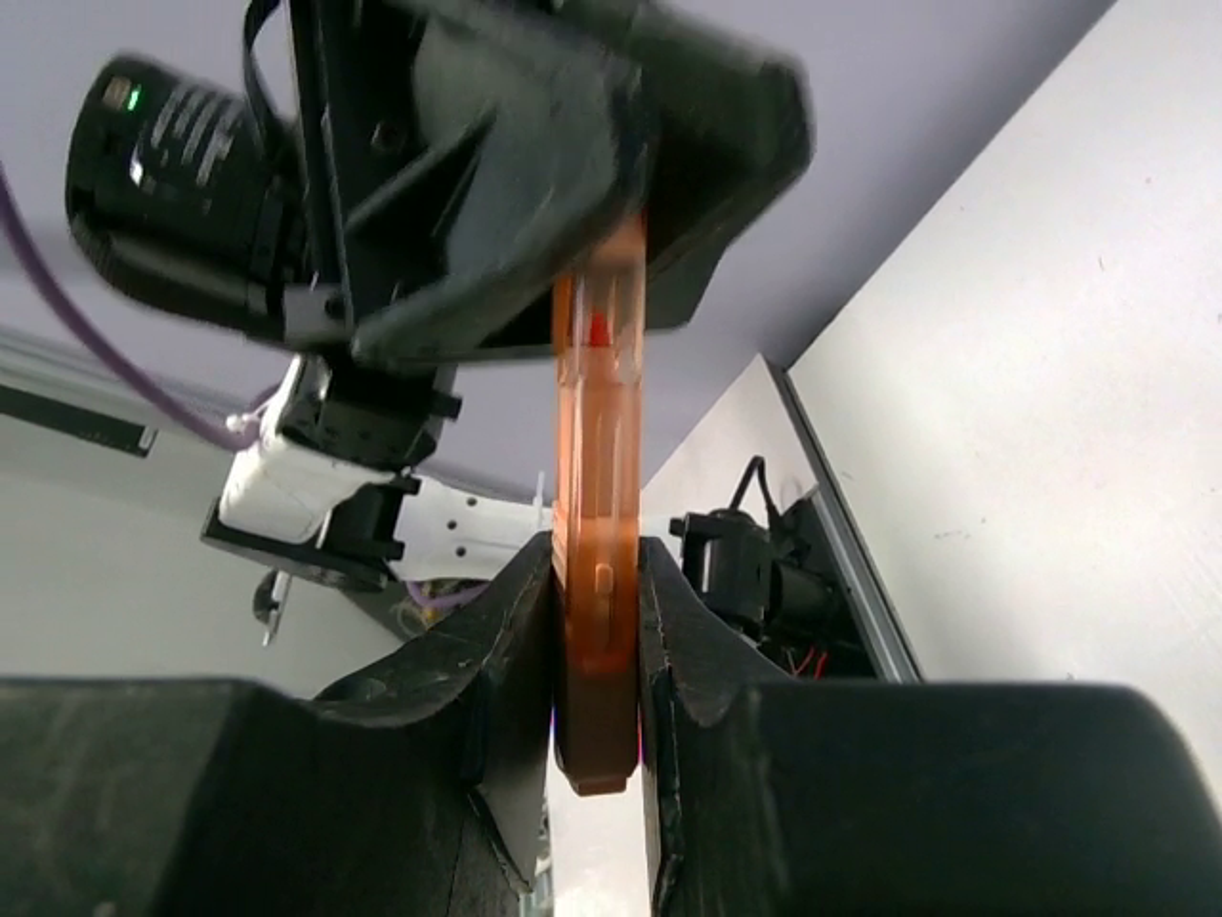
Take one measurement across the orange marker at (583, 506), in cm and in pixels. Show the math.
Actual size ≈ 1.4 cm
Endpoints: (554, 506), (638, 506)
Size in the image = 638 - 554 = 84 px
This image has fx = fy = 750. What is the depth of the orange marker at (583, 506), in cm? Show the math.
Distance from the camera = focal length * actual size / size in the image = 750 * 1.4 / 84 = 12.5 cm
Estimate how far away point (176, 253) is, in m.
0.204
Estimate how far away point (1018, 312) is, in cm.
52.7
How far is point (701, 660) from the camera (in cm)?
8.5
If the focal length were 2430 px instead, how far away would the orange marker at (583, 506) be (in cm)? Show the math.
Distance from the camera = focal length * actual size / size in the image = 2430 * 1.4 / 84 = 40.5 cm
